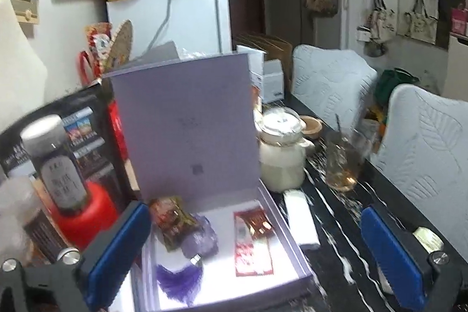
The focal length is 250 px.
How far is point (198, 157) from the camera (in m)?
0.426
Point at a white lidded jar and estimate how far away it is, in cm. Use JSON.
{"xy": [282, 157], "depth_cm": 46.1}
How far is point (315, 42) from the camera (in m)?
2.548
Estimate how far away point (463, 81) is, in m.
1.248
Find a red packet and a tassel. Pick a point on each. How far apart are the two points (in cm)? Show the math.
Red packet: at (253, 244), depth ≈ 38.9 cm
Tassel: at (199, 240), depth ≈ 37.1 cm
Offset in the image plane ≈ 8.6 cm
Depth offset = 38.9 - 37.1 = 1.8 cm
Distance = √(offset in the image plane² + depth offset²) = √(8.6² + 1.8²) = 8.8 cm
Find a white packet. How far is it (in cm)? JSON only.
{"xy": [301, 219], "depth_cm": 42.4}
